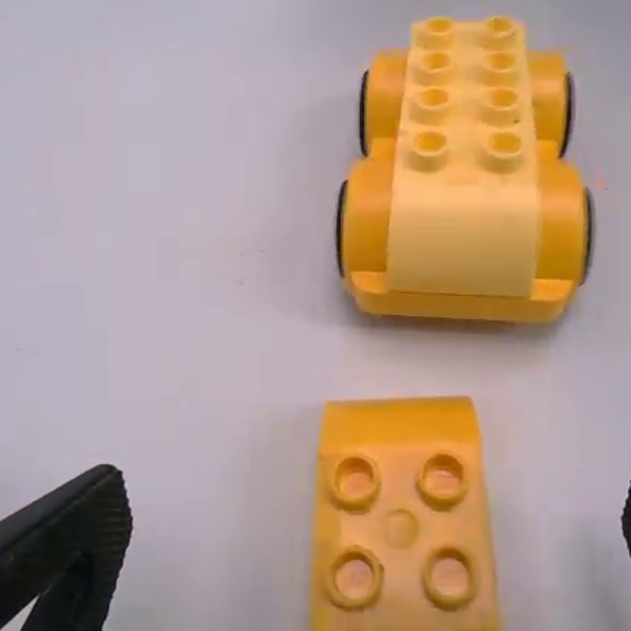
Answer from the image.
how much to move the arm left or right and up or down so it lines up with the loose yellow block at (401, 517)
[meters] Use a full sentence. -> In the plane at right angles to the fingers, the tool must move to align with the loose yellow block at (401, 517) by 0.004m right and 0.008m down.
